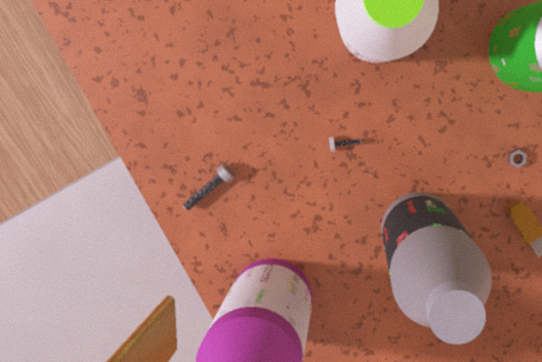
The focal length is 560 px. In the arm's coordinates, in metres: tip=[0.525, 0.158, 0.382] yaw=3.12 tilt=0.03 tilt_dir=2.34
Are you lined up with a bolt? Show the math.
Bolt: pixel (344, 143)
Going straight down, the gripper lands at: (355, 160)
Error right in the picture: about -0.008 m
Error up in the picture: about 0.016 m
Picture right, in the arm's axes = (cos(yaw), sin(yaw)) = (cos(3.12), sin(3.12)) = (-1.000, 0.022)
Picture up, in the arm's axes = (-sin(yaw), cos(yaw)) = (-0.022, -1.000)
Move = error right * picture right + error up * picture up = -0.008 * (-1.000, 0.022) + 0.016 * (-0.022, -1.000) = (0.008, -0.016) m
Goal = tip + move = (0.525, 0.158) + (0.008, -0.016) = (0.533, 0.142) m
Length of the move = sqrt(0.008^2 + (-0.016)^2) = 0.018 m
Lined up (within 0.02 m)? 0.018 < 0.02, so yes
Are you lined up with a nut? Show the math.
Nut: pixel (520, 161)
Going straight down, the gripper lands at: (355, 160)
Error right in the picture: about 0.134 m
Error up in the picture: about -0.002 m
Picture right, in the arm's axes = (cos(yaw), sin(yaw)) = (cos(3.12), sin(3.12)) = (-1.000, 0.022)
Picture up, in the arm's axes = (-sin(yaw), cos(yaw)) = (-0.022, -1.000)
Move = error right * picture right + error up * picture up = 0.134 * (-1.000, 0.022) + (-0.002) * (-0.022, -1.000) = (-0.134, 0.005) m
Goal = tip + move = (0.525, 0.158) + (-0.134, 0.005) = (0.391, 0.163) m
Length of the move = sqrt((-0.134)^2 + 0.005^2) = 0.134 m
Lined up (within 0.02 m)? 0.134 >= 0.02, so no
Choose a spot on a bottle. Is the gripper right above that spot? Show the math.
Bottle: pixel (435, 268)
Going straight down, the gripper lands at: (355, 160)
Error right in the picture: about 0.045 m
Error up in the picture: about -0.040 m
Picture right, in the arm's axes = (cos(yaw), sin(yaw)) = (cos(3.12), sin(3.12)) = (-1.000, 0.022)
Picture up, in the arm's axes = (-sin(yaw), cos(yaw)) = (-0.022, -1.000)
Move = error right * picture right + error up * picture up = 0.045 * (-1.000, 0.022) + (-0.040) * (-0.022, -1.000) = (-0.044, 0.041) m
Goal = tip + move = (0.525, 0.158) + (-0.044, 0.041) = (0.481, 0.199) m
Length of the move = sqrt((-0.044)^2 + 0.041^2) = 0.060 m
Lined up (within 0.02 m)? 0.060 >= 0.02, so no
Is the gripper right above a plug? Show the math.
Plug: pixel (529, 228)
Going straight down, the gripper lands at: (355, 160)
Error right in the picture: about 0.139 m
Error up in the picture: about -0.055 m
Picture right, in the arm's axes = (cos(yaw), sin(yaw)) = (cos(3.12), sin(3.12)) = (-1.000, 0.022)
Picture up, in the arm's axes = (-sin(yaw), cos(yaw)) = (-0.022, -1.000)
Move = error right * picture right + error up * picture up = 0.139 * (-1.000, 0.022) + (-0.055) * (-0.022, -1.000) = (-0.138, 0.058) m
Goal = tip + move = (0.525, 0.158) + (-0.138, 0.058) = (0.387, 0.216) m
Length of the move = sqrt((-0.138)^2 + 0.058^2) = 0.150 m
Lined up (within 0.02 m)? 0.150 >= 0.02, so no
